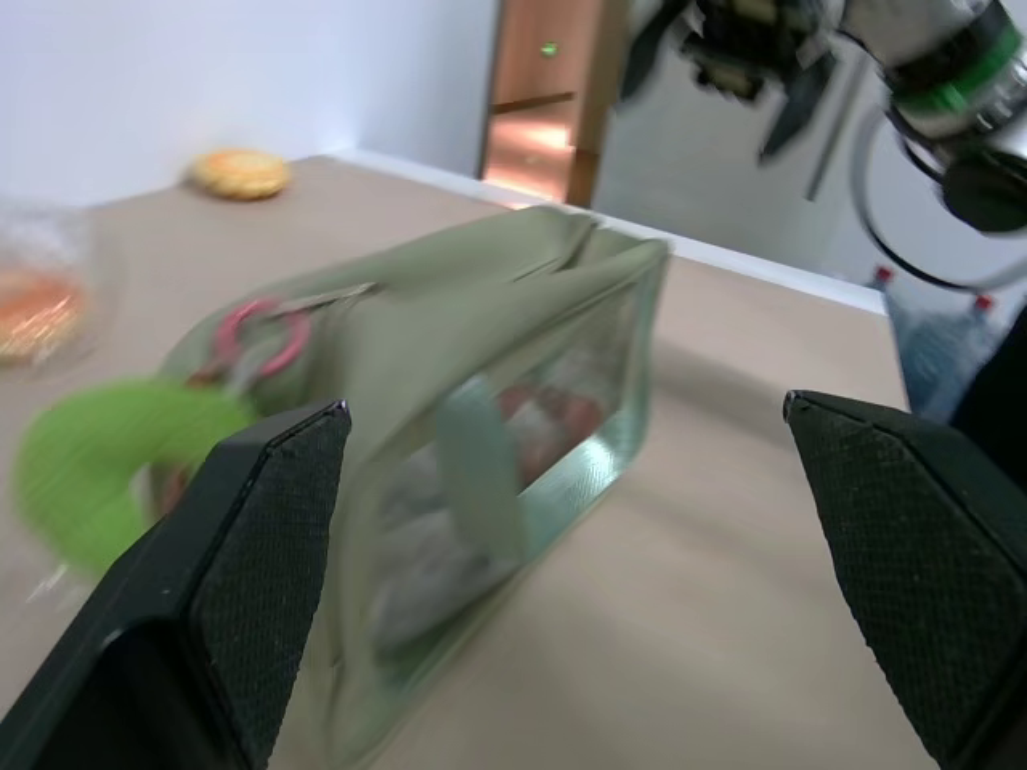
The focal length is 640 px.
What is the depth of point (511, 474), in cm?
20.7
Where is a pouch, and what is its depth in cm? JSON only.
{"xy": [482, 368], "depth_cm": 19.5}
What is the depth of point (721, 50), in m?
0.337
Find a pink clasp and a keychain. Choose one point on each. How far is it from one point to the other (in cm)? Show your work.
Pink clasp: at (265, 321), depth: about 17.4 cm
Keychain: at (114, 466), depth: about 15.5 cm
Difference in the image plane: about 4.8 cm
Depth difference = 17.4 - 15.5 = 1.9 cm
Straight-line distance = sqrt(difference in the image plane^2 + depth difference^2) = sqrt(4.8^2 + 1.9^2) = 5.2 cm
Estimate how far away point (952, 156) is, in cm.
34.4
